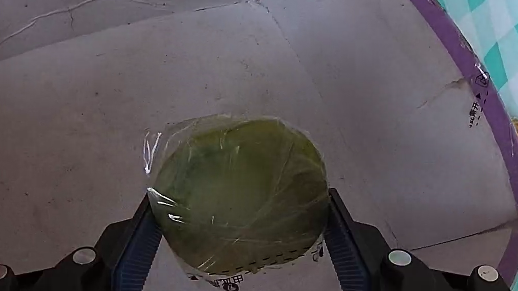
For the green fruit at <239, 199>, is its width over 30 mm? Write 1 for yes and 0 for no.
1
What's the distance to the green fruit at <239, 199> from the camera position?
98 mm.
